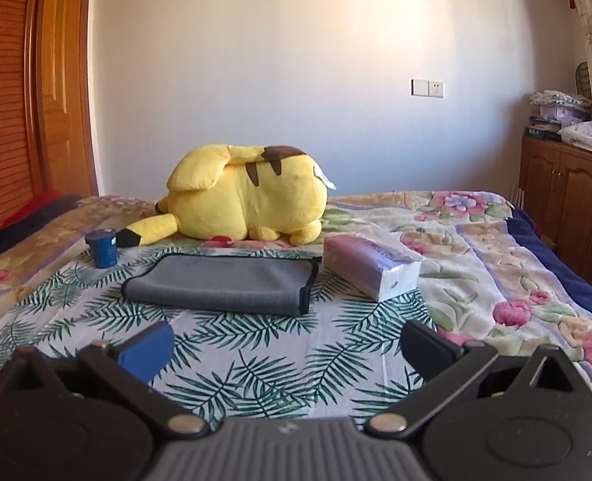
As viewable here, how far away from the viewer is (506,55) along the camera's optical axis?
1.39m

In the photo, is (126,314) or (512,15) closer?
(126,314)

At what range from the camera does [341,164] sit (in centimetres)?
172.3

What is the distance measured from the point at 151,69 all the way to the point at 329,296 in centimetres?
172.5

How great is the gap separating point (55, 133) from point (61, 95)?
22.0cm

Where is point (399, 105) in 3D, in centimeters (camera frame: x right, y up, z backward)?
(51.8, 67.7, -158.0)

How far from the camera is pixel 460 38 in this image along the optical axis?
1403 millimetres

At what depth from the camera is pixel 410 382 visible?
0.34m

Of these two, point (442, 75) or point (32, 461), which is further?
point (442, 75)

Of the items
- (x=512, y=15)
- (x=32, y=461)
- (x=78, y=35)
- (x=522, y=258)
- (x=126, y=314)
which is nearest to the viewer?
(x=32, y=461)

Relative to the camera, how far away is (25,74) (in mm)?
715

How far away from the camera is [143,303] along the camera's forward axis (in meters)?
0.48

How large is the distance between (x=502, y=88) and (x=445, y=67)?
344mm

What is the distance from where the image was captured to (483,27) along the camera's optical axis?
1355 millimetres

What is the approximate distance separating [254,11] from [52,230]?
56.03 inches

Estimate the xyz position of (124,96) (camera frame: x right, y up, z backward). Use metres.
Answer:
(-0.983, 0.829, -1.679)

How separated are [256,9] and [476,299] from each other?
1668 mm

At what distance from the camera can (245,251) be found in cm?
67.1

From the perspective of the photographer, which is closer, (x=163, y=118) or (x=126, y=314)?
(x=126, y=314)

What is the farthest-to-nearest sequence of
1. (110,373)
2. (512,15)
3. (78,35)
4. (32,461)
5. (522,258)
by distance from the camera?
(78,35) → (512,15) → (522,258) → (110,373) → (32,461)

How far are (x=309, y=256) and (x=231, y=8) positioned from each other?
1.52 m

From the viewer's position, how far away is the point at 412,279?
514 mm

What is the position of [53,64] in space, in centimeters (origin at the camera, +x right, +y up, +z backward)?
(-128.1, 94.1, -131.0)
